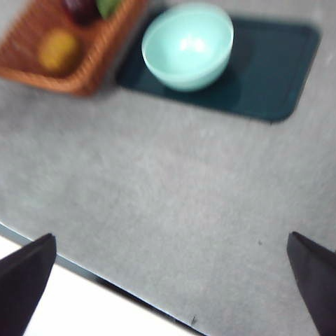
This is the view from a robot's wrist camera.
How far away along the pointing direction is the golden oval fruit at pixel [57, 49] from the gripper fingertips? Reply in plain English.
The approach-axis offset between the TCP and the golden oval fruit at pixel [57, 49] is 39.1 centimetres.
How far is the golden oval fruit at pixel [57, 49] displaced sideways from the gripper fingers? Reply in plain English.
The side offset from the fingertips to the golden oval fruit at pixel [57, 49] works out to 16.6 centimetres left.
